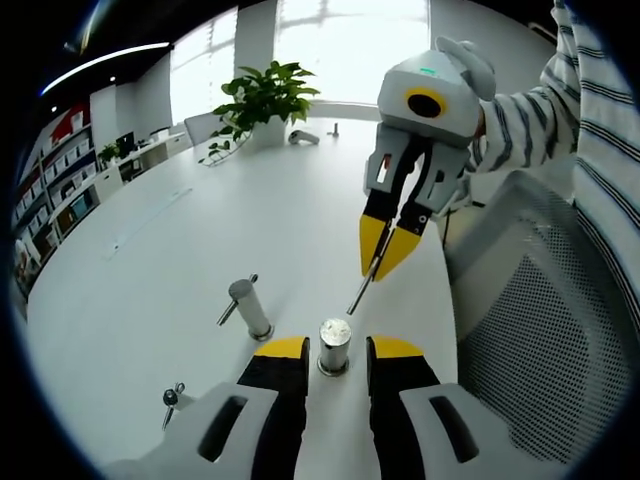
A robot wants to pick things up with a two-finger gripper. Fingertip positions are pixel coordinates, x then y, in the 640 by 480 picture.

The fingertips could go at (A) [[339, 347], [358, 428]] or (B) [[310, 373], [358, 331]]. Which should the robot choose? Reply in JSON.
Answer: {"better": "B", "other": "finger_hits_object"}

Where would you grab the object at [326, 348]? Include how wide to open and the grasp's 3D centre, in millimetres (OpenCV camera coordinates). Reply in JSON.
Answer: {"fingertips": [[306, 348], [361, 351]], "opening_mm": 41, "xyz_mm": [0, 77, 140]}

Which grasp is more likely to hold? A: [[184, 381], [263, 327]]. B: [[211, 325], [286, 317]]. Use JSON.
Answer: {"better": "B", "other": "slips"}

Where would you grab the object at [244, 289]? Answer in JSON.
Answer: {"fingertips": [[219, 304], [288, 319]]}

